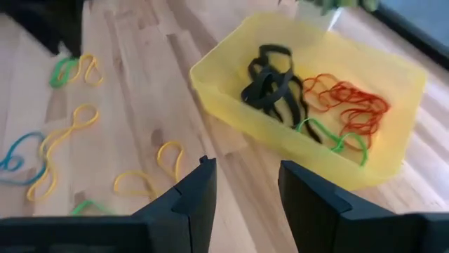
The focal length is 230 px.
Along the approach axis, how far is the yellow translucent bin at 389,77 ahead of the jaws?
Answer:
Approx. 24.8 cm
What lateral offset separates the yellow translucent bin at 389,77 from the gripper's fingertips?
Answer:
Right by 22.8 cm
